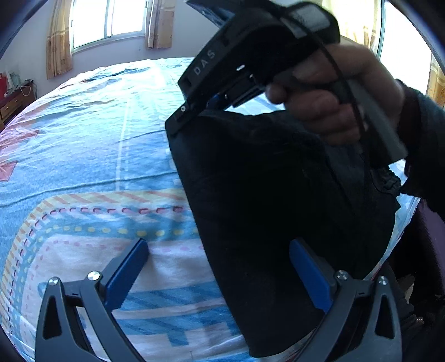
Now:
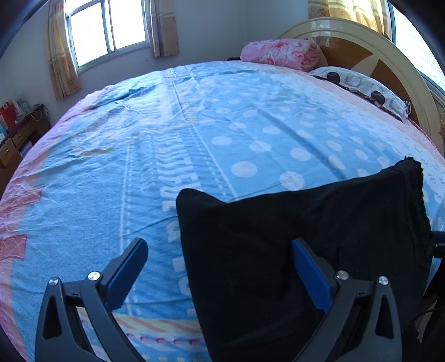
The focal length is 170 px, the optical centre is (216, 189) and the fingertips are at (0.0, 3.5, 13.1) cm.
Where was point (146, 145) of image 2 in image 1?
[145, 97]
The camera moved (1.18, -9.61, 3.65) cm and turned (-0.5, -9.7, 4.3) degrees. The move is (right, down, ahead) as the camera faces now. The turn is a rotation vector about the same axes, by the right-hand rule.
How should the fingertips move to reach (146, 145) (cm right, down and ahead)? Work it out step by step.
In image 1: (145, 97)
Lens distortion: too large to triangulate
Estimated depth ≈ 25.3 cm
Right of the camera ≈ -11.4 cm
Down from the camera ≈ -7.2 cm
From the fingertips = (right, down, depth) - fingertips = (-11.4, -7.2, 25.3) - (0.0, 3.5, 13.1) = (-11.4, -10.7, 12.2) cm
Between the fingers? no
